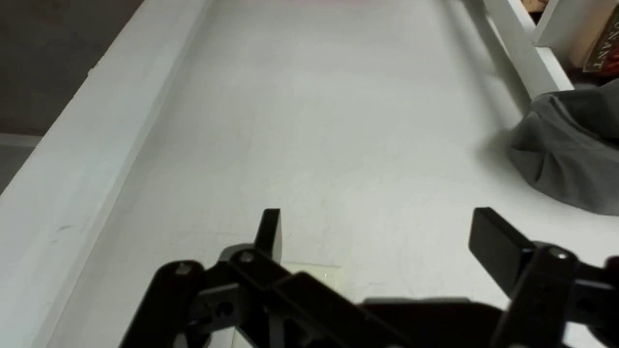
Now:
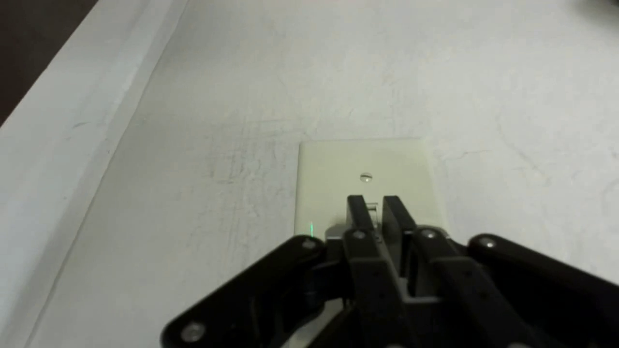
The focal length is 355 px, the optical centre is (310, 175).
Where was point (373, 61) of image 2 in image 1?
[316, 184]
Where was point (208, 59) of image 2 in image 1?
[181, 160]
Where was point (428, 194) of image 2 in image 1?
hidden
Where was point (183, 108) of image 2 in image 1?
[154, 211]
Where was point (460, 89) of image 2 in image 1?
[377, 222]
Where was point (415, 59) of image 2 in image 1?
[349, 187]
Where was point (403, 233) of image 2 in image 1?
on the gripper
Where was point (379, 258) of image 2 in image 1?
on the gripper
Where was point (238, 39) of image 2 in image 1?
[209, 142]
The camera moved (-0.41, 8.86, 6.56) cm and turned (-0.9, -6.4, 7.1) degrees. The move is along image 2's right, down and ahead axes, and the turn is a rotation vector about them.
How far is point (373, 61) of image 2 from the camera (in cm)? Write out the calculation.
In image 1: (316, 184)
Lens distortion: small
Without the rotation = (316, 184) rotated by (0.9, 6.4, -7.1) degrees = (357, 175)
Parallax in y = 175 - 61 = 114 px
Pixels from centre = 175 - 175 = 0 px
Depth = (focal length * move down - pixels from centre * move ahead) / parallax = (355 * 8.86 - 0 * 6.56) / 114 = (3145.3 - 0) / 114 = 3145.3 / 114 = 27.6 cm
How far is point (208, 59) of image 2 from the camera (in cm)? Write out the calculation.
In image 1: (181, 160)
Lens distortion: small
Without the rotation = (181, 160) rotated by (0.9, 6.4, -7.1) degrees = (223, 168)
Parallax in y = 168 - 59 = 109 px
Pixels from centre = 168 - 175 = -7 px
Depth = (focal length * move down - pixels from centre * move ahead) / parallax = (355 * 8.86 - (-7) * 6.56) / 109 = (3145.3 - (-45.92)) / 109 = 3191.22 / 109 = 29.3 cm
